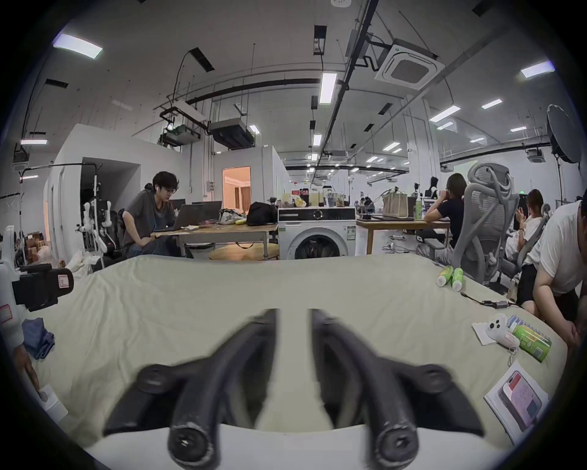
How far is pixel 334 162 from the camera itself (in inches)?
303.64

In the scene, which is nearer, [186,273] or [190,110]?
[186,273]

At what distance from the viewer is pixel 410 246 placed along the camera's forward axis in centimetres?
310.9

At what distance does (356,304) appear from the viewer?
0.47 metres

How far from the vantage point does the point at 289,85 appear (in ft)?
14.66

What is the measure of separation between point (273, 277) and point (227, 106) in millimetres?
7142

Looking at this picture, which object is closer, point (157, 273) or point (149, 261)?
point (157, 273)

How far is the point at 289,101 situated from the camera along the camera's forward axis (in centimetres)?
541.0

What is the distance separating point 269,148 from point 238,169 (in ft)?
4.53

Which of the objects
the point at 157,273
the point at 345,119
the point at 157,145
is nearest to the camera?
the point at 157,273

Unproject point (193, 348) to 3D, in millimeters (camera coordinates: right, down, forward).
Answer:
(-223, 251, 292)

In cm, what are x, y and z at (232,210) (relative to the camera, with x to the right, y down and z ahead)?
(-51.0, -20.9, 139.1)

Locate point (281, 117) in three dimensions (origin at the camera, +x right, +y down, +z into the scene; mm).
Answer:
(-519, -5072, 6419)

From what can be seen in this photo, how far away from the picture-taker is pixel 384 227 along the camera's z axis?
3.918ft

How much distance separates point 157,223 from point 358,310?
1623 millimetres

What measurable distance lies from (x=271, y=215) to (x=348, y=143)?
311.12 inches

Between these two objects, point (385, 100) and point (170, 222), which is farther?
point (385, 100)

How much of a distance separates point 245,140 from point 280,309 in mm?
6038

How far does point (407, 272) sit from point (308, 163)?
300.82 inches

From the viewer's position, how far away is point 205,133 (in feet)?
16.28

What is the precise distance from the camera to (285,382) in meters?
0.23

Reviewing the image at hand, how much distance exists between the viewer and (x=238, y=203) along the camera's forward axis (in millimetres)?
6335

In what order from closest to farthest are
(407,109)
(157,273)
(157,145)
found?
(157,273) → (157,145) → (407,109)
